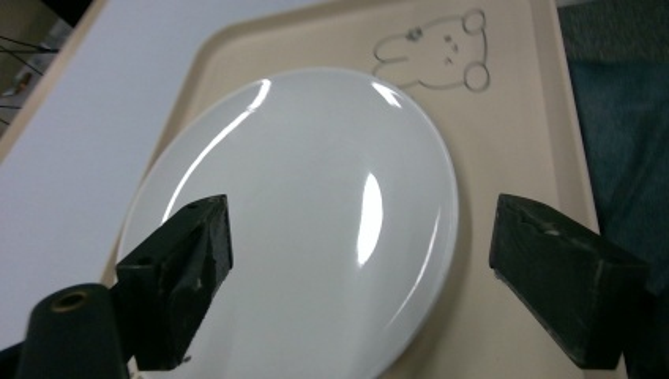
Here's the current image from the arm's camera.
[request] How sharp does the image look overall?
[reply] Slightly soft and grainy
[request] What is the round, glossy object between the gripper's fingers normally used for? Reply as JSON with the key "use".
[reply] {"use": "serving or holding food"}
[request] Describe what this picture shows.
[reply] A shiny white plate sits on a beige tray decorated with a simple cartoon animal drawing, with two black gripper fingers on either side.
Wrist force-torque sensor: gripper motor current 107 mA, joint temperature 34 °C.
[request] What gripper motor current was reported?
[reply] The gripper motor current was 107 mA.
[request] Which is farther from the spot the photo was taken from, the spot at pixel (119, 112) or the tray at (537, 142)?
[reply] the spot at pixel (119, 112)
